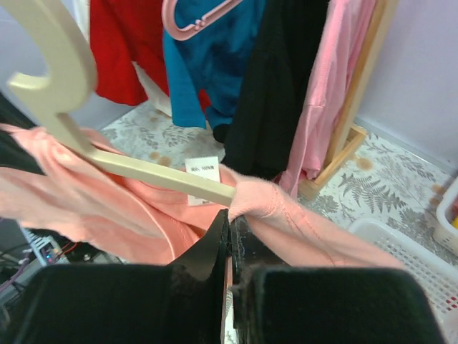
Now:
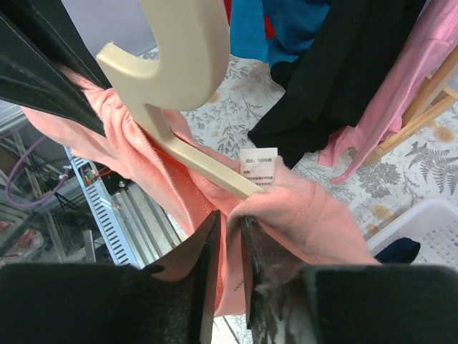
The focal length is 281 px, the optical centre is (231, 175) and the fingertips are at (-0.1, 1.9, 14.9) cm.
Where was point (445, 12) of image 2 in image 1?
[312, 88]
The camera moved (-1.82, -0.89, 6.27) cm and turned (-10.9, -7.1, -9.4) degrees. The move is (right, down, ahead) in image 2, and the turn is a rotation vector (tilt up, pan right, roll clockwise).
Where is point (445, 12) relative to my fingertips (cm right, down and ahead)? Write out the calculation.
Match in image 1: (312, 88)
Lens distortion: small
With the camera's turn undone = (312, 88) rotated by (10.9, 7.1, 9.4) degrees = (380, 39)
Shift in x = 380 - 445 = -65 px
Pixels from centre = 380 - 231 = 149 px
Depth = (focal length × move right - pixels from centre × move ahead) / shift = (281 × (-1.82) - 149 × 6.27) / (-65) = (-511.42 - 934.23) / (-65) = -1445.65 / (-65) = 22.2 cm
Right of the camera ≈ 17.1 cm
Down from the camera ≈ -13.0 cm
Offset = (right, down, depth) - fingertips = (17.1, -13.0, 22.2) - (-0.1, 1.9, 14.9) = (17.2, -14.9, 7.3) cm
Between the fingers? no
